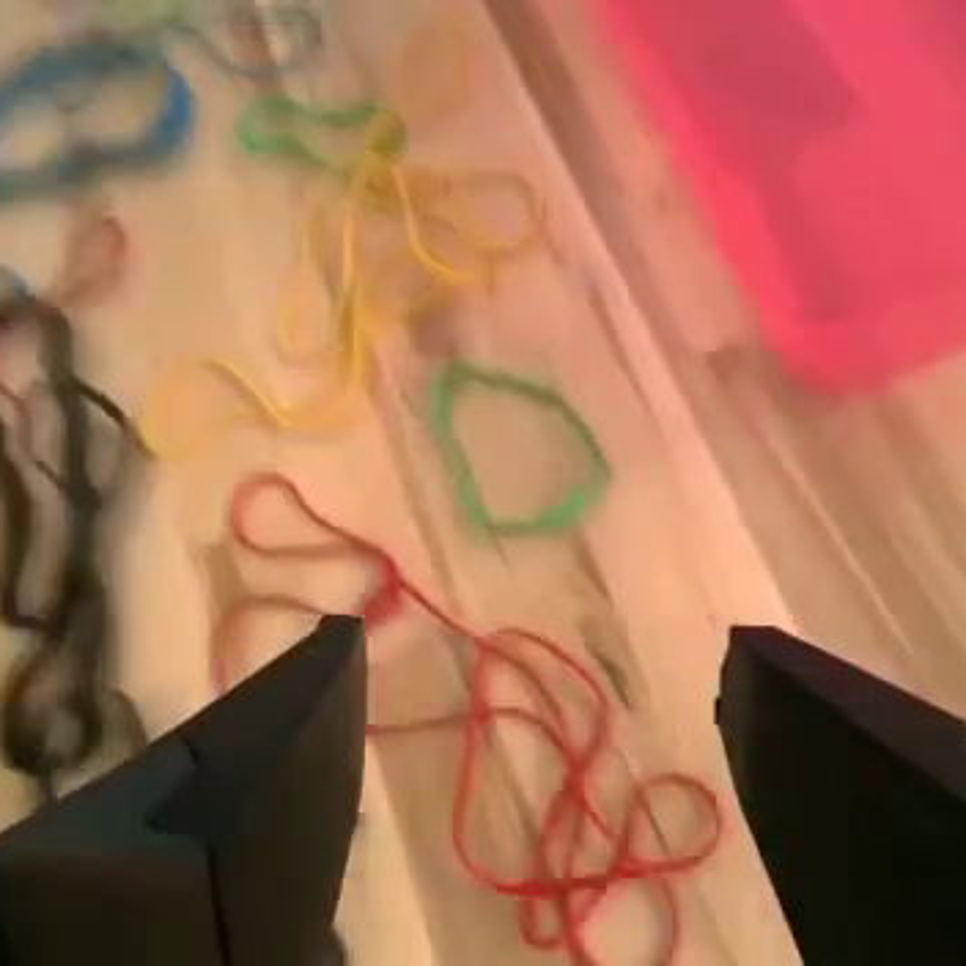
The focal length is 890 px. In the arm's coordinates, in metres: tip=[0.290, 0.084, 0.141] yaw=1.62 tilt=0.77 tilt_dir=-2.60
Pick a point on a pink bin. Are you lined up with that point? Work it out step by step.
Pink bin: at (956, 155)
Where the gripper would land, going straight down: (744, 713)
Gap right in the image: about 0.073 m
Gap up in the image: about 0.154 m
Image right, in the arm's axes = (cos(yaw), sin(yaw)) = (cos(1.62), sin(1.62)) = (-0.049, 0.999)
Image up, in the arm's axes = (-sin(yaw), cos(yaw)) = (-0.999, -0.049)
Move = gap right * image right + gap up * image up = 0.073 * (-0.049, 0.999) + 0.154 * (-0.999, -0.049) = (-0.157, 0.065) m
New position = tip + move = (0.290, 0.084) + (-0.157, 0.065) = (0.133, 0.149) m
Distance to move = sqrt((-0.157)^2 + 0.065^2) = 0.170 m
Lined up (within 0.02 m)? 0.170 >= 0.02, so no
